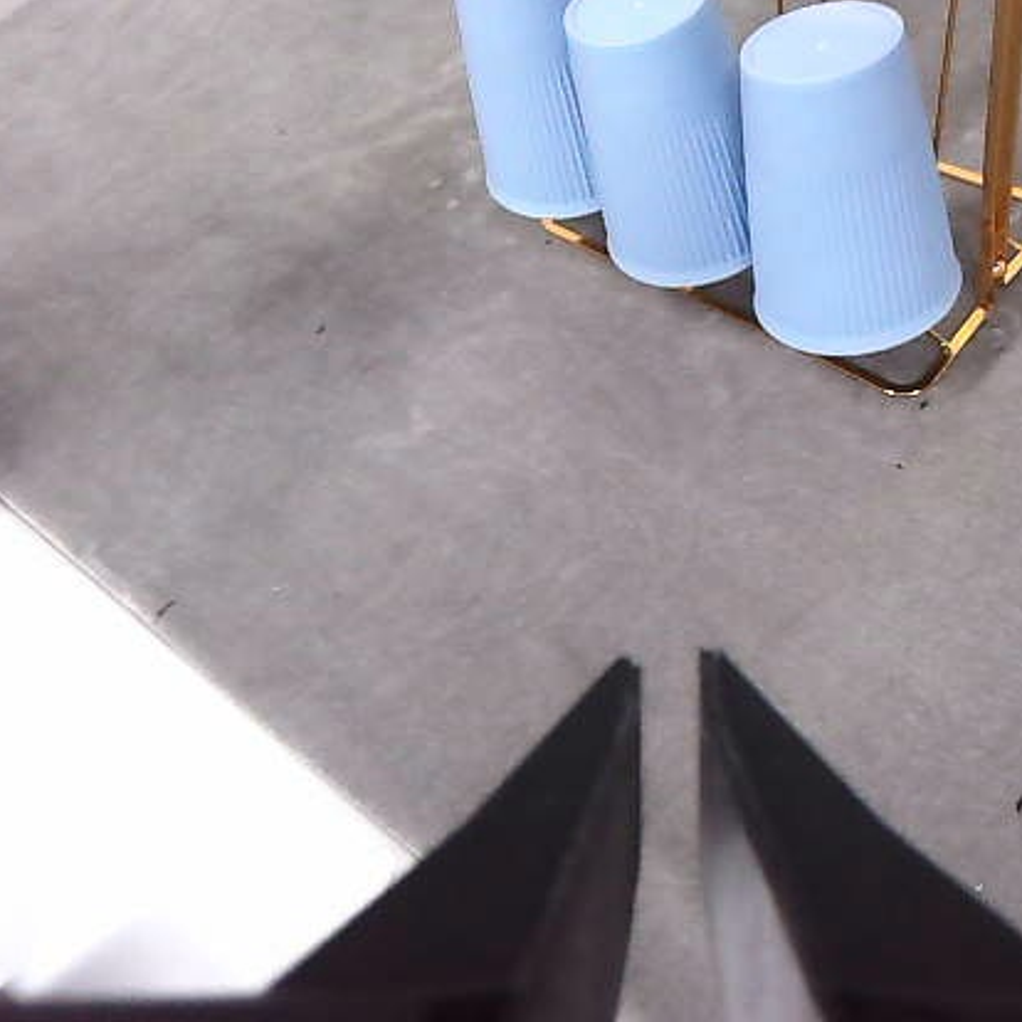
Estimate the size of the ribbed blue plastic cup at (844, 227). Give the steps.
True size ≈ 12.4 cm
Endpoints: (798, 11), (871, 351)
Size in pixels = √((871 − 798)² + (351 − 11)²) = 348 px
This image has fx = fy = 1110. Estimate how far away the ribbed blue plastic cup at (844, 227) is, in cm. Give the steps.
Distance from the camera = focal length × true size ÷ size in pixels = 1110 × 12.4 ÷ 348 = 39.6 cm
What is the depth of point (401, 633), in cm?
44.3
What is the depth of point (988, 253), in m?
0.460
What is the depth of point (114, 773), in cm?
42.9
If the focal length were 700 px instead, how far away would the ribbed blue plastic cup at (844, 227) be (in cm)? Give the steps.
Distance from the camera = focal length × true size ÷ size in pixels = 700 × 12.4 ÷ 348 = 24.9 cm
